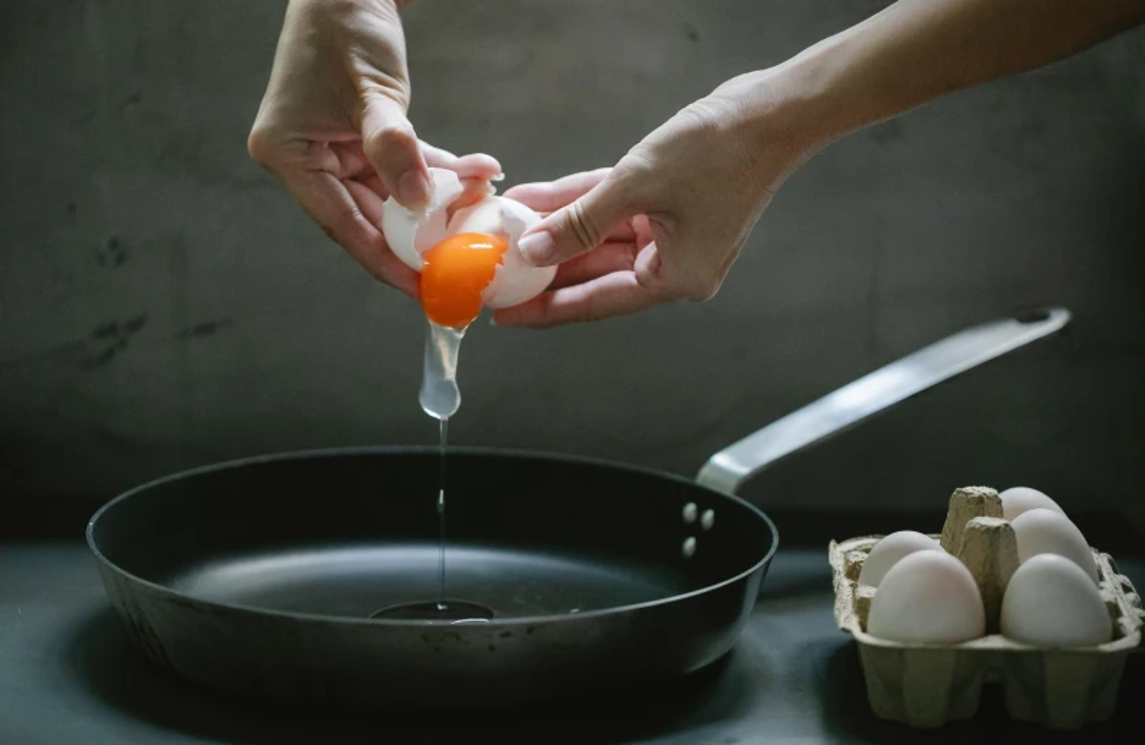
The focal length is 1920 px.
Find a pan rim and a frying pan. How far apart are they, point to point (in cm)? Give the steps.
Pan rim: pixel (419, 451), depth ≈ 83.5 cm
Frying pan: pixel (506, 555), depth ≈ 83.4 cm
Difference across the image ≈ 5.9 cm
Depth difference = 83.5 - 83.4 = 0.1 cm
Straight-line distance = sqrt(difference across the image^2 + depth difference^2) = sqrt(5.9^2 + 0.1^2) = 5.9 cm
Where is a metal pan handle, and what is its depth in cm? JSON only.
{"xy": [875, 394], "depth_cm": 78.1}
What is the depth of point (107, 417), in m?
0.900
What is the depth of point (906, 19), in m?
0.691
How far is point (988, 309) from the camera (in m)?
0.886
